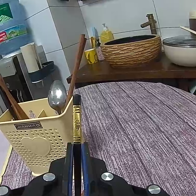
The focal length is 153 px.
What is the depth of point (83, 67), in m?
1.083
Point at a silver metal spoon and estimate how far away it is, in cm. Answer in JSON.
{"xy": [57, 97], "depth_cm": 26.4}
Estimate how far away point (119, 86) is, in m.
0.604
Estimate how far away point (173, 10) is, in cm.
74.2
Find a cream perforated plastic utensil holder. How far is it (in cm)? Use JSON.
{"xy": [36, 136], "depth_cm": 23.8}
